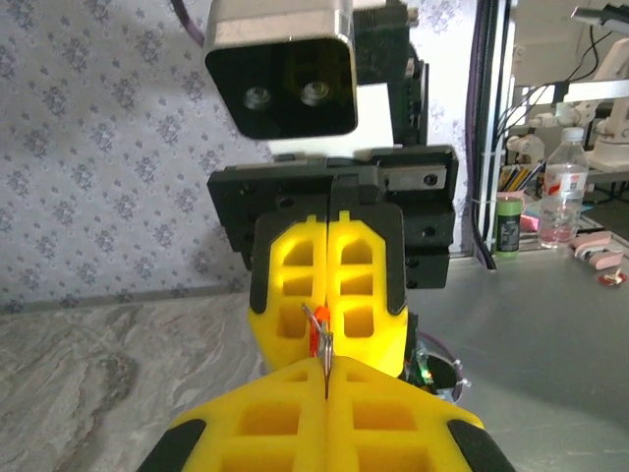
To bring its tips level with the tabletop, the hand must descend thirty-two centimetres.
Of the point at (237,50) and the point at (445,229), the point at (445,229) is lower.
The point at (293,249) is thirty-three centimetres above the tabletop.
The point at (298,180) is thirty-four centimetres above the tabletop.
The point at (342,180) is thirty-four centimetres above the tabletop.
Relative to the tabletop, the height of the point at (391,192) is thirty-three centimetres.
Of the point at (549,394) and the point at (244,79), the point at (244,79) is higher.
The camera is thirty-nine centimetres above the tabletop.
